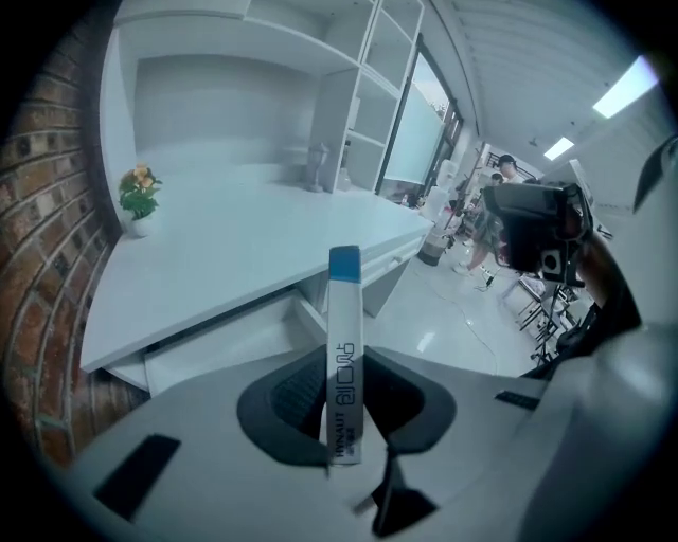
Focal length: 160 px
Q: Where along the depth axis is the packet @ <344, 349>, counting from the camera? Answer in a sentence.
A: The z-distance from the camera to the packet @ <344, 349> is 3.7 inches.
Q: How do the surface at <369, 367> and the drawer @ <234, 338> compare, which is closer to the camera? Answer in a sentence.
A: In the depth comparison of the surface at <369, 367> and the drawer @ <234, 338>, the closer one is the surface at <369, 367>.
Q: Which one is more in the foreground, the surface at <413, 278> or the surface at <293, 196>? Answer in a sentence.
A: The nearer to the camera, of the surface at <413, 278> and the surface at <293, 196>, is the surface at <293, 196>.
